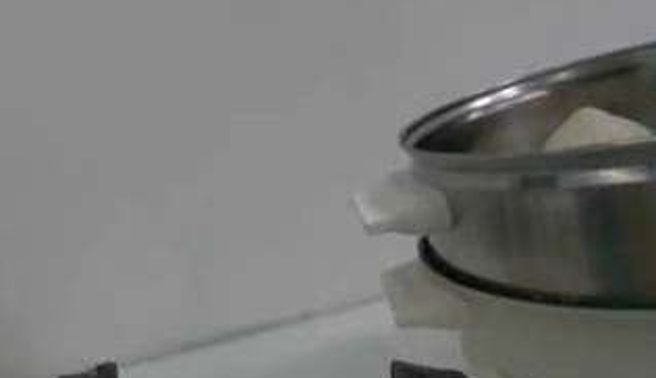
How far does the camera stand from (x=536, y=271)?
0.335 meters

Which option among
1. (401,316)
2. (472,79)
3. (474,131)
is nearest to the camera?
(401,316)

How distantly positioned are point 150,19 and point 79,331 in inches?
13.81

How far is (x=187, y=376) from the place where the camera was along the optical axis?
68.0 cm

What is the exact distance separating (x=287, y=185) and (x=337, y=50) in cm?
14.9

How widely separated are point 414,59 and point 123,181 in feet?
1.082

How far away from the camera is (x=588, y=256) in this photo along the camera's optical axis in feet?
1.029

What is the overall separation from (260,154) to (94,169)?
17.8 centimetres

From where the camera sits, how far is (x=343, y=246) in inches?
29.82

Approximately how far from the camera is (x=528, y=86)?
0.522 m

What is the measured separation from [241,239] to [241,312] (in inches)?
3.30

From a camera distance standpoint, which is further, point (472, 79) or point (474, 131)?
point (472, 79)

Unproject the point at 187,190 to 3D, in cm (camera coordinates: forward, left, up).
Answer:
(72.2, 15.2, -0.1)

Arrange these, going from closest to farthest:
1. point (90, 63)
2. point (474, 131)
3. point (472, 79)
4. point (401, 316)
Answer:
point (401, 316)
point (474, 131)
point (90, 63)
point (472, 79)

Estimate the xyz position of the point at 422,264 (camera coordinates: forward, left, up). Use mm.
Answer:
(425, -55, -46)

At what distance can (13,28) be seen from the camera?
2.181 ft

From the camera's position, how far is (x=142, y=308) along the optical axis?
738mm

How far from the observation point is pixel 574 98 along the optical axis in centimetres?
52.9

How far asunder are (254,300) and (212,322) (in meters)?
0.054

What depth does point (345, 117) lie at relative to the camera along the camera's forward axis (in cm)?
73.2

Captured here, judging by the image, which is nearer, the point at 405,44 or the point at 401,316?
the point at 401,316

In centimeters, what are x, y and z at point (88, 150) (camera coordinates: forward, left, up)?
(69.8, 25.5, 4.1)

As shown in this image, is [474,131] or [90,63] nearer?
[474,131]
